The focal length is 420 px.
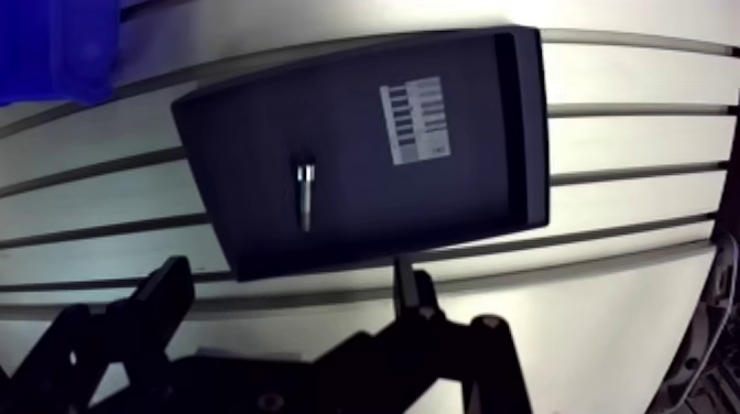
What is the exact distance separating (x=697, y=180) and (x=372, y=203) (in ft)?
0.910

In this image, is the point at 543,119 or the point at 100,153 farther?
the point at 100,153

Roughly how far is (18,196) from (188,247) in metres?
0.171

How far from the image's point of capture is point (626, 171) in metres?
0.278

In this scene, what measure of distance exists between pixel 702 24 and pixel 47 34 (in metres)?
0.470

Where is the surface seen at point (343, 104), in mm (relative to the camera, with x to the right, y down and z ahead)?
(-13, -67, 241)

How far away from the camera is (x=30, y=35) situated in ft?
0.682

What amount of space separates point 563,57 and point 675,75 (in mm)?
101

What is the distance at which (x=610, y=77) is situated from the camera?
9.38 inches

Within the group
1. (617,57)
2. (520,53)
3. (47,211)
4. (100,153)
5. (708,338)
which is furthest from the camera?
(708,338)

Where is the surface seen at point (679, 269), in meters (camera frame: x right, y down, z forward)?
(0.282, 0.045, 0.299)

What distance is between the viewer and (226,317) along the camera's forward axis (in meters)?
0.312

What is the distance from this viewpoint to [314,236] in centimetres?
28.0

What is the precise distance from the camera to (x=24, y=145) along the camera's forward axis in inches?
9.77

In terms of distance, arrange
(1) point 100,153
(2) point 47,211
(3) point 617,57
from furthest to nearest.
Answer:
1. (2) point 47,211
2. (1) point 100,153
3. (3) point 617,57

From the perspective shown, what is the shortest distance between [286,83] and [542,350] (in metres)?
0.298

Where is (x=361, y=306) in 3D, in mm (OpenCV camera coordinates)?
(-3, 65, 307)

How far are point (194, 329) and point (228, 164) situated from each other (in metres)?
0.151

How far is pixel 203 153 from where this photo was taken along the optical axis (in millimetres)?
241

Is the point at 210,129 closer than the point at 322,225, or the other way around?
the point at 210,129

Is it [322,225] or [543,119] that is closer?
[543,119]

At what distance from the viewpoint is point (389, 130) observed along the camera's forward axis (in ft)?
0.818

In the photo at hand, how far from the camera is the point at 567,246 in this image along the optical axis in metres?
0.301
